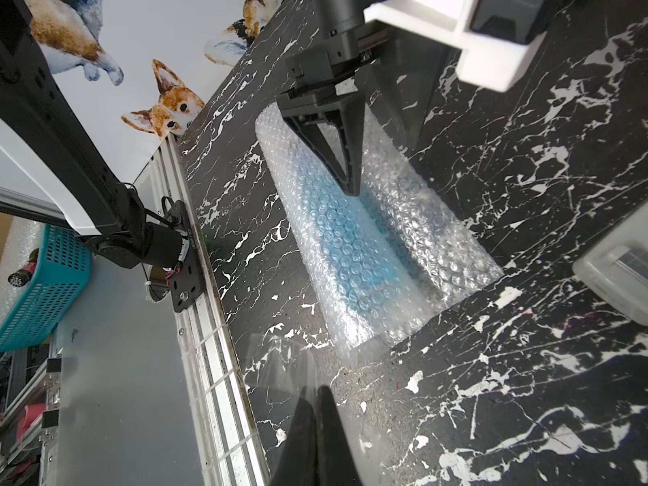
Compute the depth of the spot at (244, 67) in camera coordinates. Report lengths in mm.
Roughly 539 millimetres.

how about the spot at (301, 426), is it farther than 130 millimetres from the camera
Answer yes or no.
No.

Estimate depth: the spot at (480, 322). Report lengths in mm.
Roughly 227 millimetres.

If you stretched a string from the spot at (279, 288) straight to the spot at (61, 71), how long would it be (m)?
Roughly 0.556 metres.

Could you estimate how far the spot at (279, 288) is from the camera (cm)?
Roughly 34.5 centimetres.

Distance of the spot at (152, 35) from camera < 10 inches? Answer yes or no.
No.

